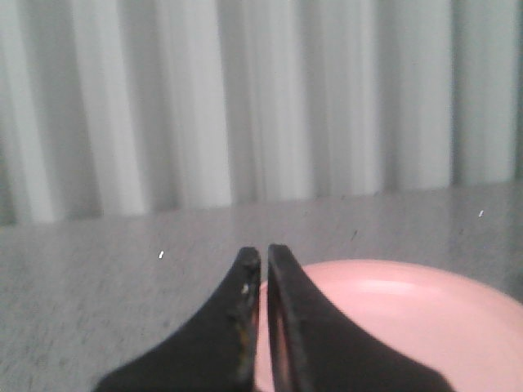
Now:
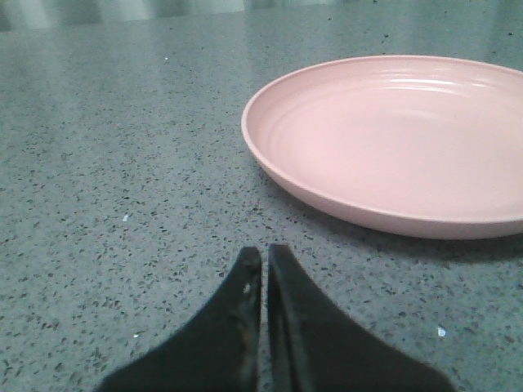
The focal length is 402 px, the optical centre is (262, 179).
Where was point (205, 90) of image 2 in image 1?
[196, 288]
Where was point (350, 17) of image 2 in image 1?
[323, 213]
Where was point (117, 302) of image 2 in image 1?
out of view
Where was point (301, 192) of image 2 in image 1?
out of view
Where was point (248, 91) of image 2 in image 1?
hidden
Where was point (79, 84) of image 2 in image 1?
[78, 283]
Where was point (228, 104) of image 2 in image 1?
hidden
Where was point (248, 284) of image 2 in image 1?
on the gripper
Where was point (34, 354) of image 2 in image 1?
out of view
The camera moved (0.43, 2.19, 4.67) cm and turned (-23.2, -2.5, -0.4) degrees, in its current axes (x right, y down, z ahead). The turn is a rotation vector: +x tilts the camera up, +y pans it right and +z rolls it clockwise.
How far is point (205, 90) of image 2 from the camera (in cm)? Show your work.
In image 1: (196, 288)
Lens distortion: small
Without the rotation = (196, 288) rotated by (23.2, 2.5, 0.4) degrees = (215, 122)
Shift in y = 122 − 90 = 32 px
Pixels from centre = 122 − 179 = -57 px
Depth = (focal length × move down − pixels from centre × move ahead) ÷ shift = (402 × 2.19 − (-57) × 4.67) ÷ 32 = (880.38 − (-266.19)) ÷ 32 = 1146.57 ÷ 32 = 35.8 cm
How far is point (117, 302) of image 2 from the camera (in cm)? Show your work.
In image 1: out of view, so can't triangulate
Depth by eye ≈ 17.1 cm
